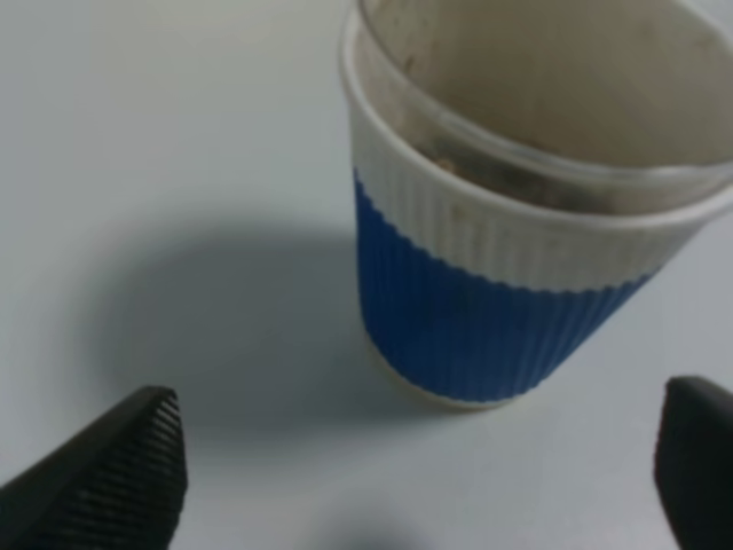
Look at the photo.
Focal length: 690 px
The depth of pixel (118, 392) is 150 mm.
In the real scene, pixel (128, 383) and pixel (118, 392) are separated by 3 mm, point to point.
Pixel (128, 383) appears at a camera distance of 151 mm.
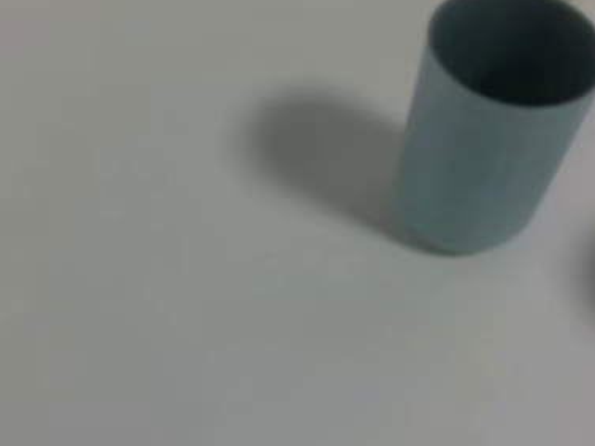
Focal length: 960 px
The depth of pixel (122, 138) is 454 mm.
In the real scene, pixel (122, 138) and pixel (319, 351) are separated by 148 mm, point to point.
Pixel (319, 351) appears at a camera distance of 381 mm.
